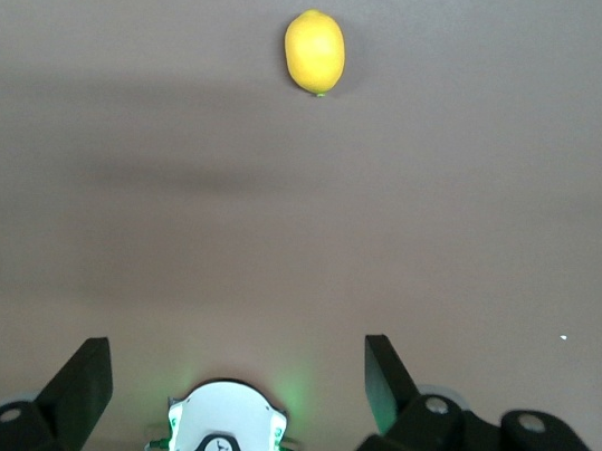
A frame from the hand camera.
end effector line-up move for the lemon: 6.1cm right / 17.9cm up
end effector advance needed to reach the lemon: 30.7cm
